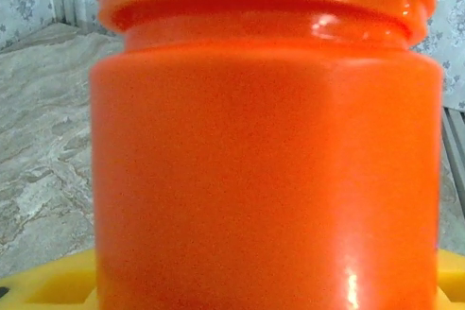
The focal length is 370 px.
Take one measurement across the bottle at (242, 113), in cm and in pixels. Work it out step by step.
True size ≈ 5.3 cm
Edge pixels: (91, 113), (440, 113)
Size in the image = 440 - 91 = 349 px
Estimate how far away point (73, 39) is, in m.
0.640
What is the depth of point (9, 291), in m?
0.061
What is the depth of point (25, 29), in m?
0.646
